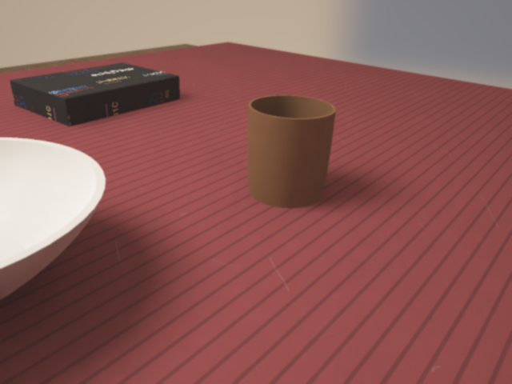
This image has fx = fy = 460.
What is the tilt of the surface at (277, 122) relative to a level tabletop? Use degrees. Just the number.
90

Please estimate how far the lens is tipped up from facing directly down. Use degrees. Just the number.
64

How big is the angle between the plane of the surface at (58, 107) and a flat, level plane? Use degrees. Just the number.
90

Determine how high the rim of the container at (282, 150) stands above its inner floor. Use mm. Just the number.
54

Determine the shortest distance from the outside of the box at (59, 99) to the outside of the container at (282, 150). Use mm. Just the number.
188

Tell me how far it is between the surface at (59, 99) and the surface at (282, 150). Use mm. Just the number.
235

